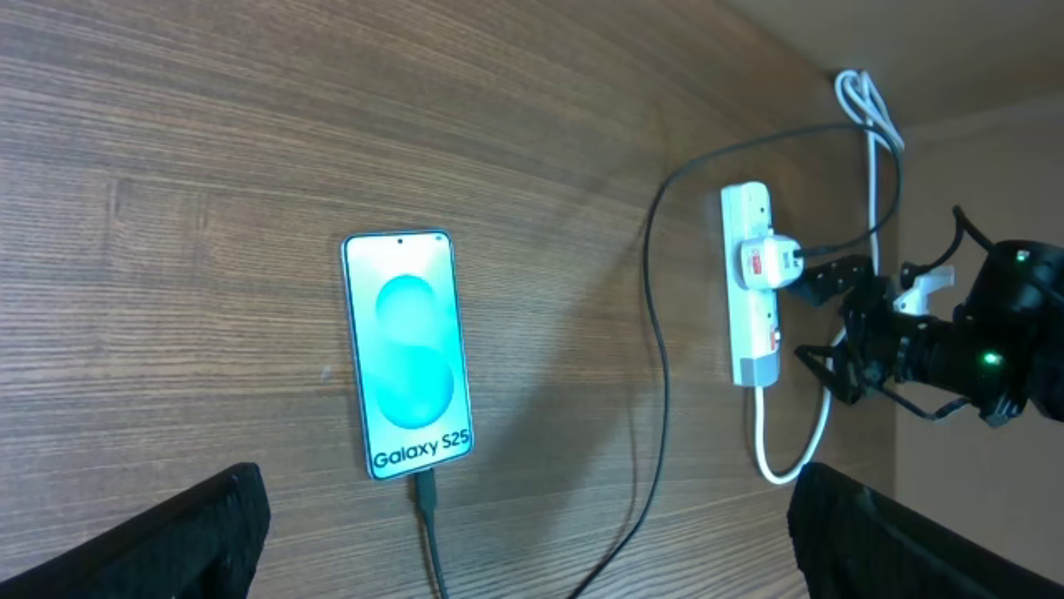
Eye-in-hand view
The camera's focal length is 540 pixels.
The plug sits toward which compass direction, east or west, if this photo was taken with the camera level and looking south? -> West
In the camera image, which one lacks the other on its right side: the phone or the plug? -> The plug
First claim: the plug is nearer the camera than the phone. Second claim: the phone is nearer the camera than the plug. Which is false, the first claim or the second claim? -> The first claim
